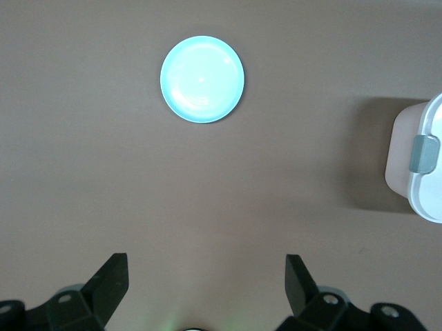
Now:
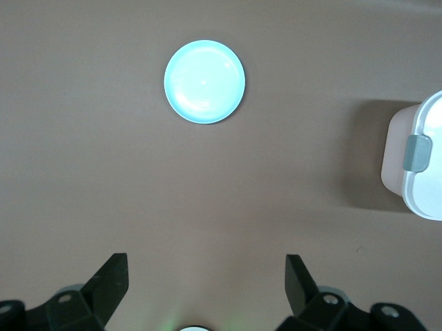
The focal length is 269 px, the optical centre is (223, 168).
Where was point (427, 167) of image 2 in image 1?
[434, 169]
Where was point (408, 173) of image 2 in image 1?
[414, 174]
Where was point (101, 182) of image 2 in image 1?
[97, 183]
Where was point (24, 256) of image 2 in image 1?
[21, 257]
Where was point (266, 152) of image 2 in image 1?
[267, 151]
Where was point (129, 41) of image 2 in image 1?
[124, 38]
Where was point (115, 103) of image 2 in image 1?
[111, 101]
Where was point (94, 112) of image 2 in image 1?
[89, 111]
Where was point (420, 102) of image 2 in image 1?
[427, 100]
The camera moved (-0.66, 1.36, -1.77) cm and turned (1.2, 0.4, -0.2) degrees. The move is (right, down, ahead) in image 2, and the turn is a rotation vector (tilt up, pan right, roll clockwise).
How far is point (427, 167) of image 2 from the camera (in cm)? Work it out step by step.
Same point in image 1: (434, 169)
Lens distortion: small
Corrected for the turn = (434, 169) rotated by (-1.2, -0.4, 0.2) degrees = (431, 175)
Disparity in y = 175 - 167 = 8 px, too small to triangulate
Depth by eye ≈ 47.2 cm
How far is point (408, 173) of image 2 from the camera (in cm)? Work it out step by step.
Same point in image 1: (414, 174)
Lens distortion: small
Corrected for the turn = (414, 174) rotated by (-1.2, -0.4, 0.2) degrees = (411, 180)
Disparity in y = 180 - 173 = 7 px, too small to triangulate
Depth by eye ≈ 48.0 cm
